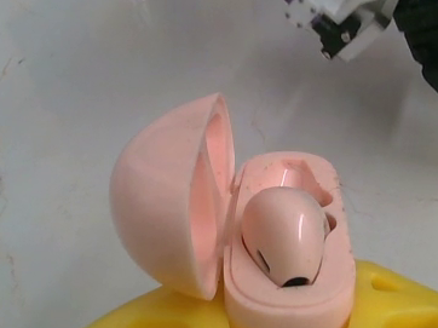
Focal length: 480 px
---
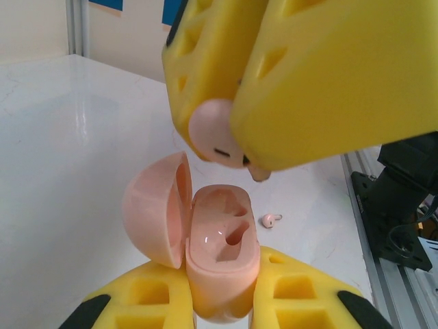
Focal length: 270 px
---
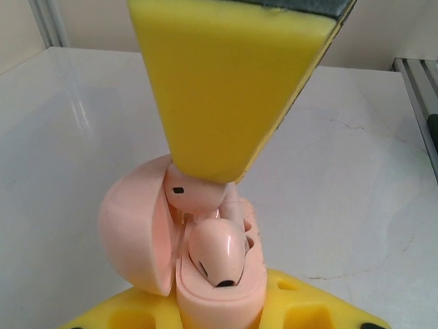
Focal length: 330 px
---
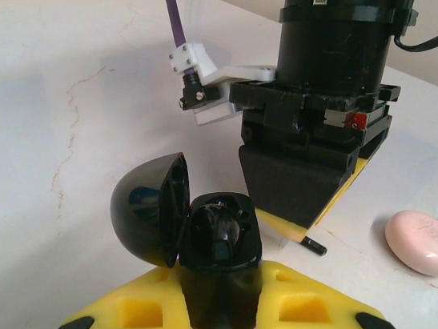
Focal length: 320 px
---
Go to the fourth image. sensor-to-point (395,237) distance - 218 millimeters
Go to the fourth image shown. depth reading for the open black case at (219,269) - 71 millimeters
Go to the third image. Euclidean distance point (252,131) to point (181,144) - 16 millimeters
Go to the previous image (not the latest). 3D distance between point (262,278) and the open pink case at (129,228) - 32 millimeters
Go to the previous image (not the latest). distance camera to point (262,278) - 75 millimeters
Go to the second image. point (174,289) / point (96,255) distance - 206 millimeters
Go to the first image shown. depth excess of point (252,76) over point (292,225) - 289 millimeters
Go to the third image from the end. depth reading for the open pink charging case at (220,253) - 78 millimeters
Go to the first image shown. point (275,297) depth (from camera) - 67 millimeters
